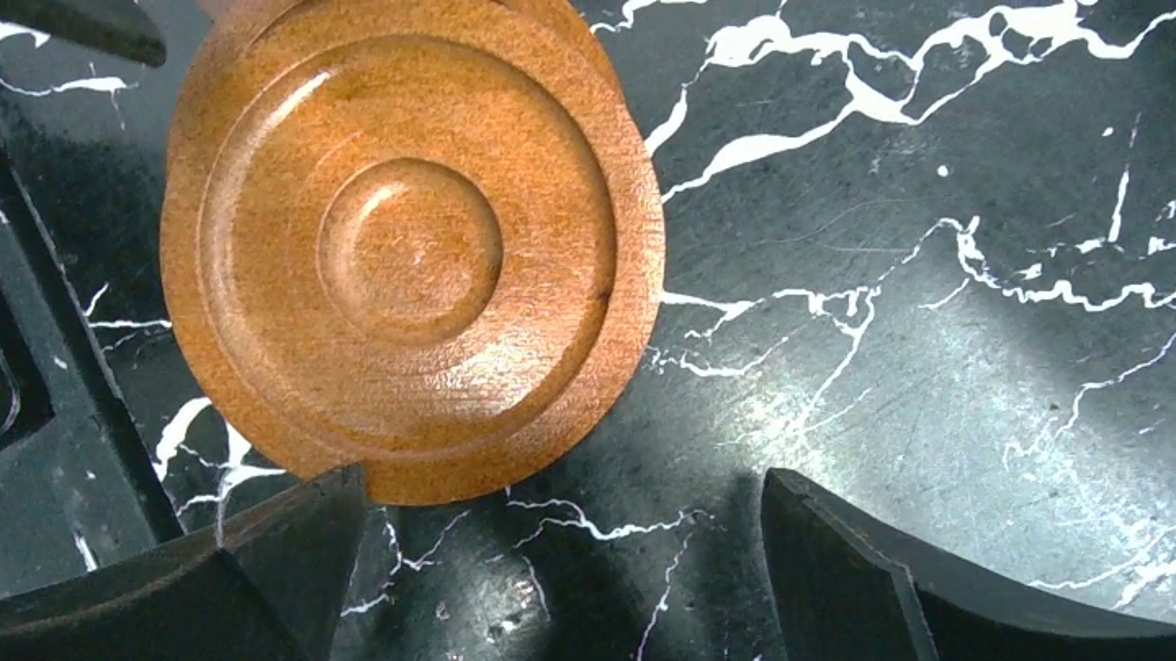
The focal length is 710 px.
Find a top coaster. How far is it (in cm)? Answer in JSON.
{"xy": [408, 246], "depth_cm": 15.6}
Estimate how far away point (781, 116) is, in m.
0.175
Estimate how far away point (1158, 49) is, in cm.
16.9
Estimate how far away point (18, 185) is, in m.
0.191
